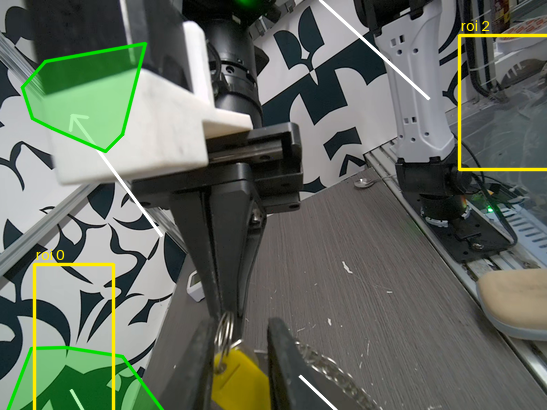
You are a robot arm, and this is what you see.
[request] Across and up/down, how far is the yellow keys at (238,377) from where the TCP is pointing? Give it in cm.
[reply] right 0.0 cm, down 3.0 cm
